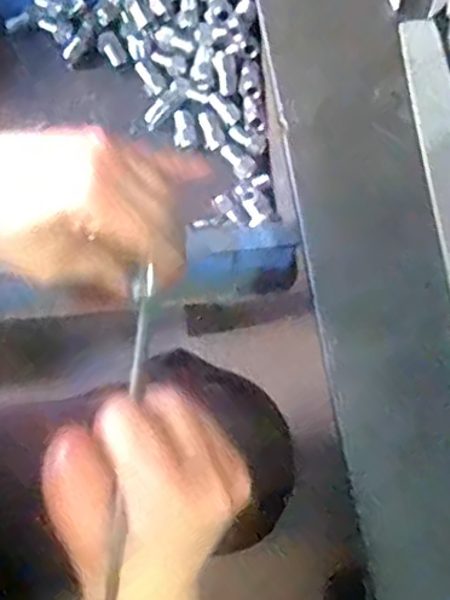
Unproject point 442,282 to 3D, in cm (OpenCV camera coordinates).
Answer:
(10.8, -0.9, 36.4)

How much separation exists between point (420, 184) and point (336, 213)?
0.045m

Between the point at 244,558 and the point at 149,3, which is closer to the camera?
the point at 149,3

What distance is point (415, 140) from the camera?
0.387 metres

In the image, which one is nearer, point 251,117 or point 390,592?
point 390,592

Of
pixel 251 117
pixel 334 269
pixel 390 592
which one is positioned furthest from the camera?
pixel 251 117

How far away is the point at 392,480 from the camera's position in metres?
0.345

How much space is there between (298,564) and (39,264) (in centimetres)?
60.1

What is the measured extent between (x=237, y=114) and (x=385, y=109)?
0.244 metres

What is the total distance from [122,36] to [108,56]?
21 mm

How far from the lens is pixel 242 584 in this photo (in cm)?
83.6

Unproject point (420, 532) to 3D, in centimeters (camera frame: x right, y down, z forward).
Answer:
(9.1, 10.9, 33.5)

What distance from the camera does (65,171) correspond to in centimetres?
32.4

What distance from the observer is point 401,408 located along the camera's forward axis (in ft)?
1.161

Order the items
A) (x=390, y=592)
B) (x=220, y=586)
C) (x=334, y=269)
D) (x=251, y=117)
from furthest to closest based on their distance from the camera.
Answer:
(x=220, y=586), (x=251, y=117), (x=334, y=269), (x=390, y=592)

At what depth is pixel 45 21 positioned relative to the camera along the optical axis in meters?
0.640

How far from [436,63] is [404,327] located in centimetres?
14.6

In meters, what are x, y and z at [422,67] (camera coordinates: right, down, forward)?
(0.106, -0.124, 0.395)

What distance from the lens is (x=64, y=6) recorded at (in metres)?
0.633

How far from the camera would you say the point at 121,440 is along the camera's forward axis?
0.929 feet

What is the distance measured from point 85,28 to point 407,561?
1.683 ft

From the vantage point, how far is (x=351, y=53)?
0.402 meters

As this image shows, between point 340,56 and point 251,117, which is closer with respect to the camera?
point 340,56
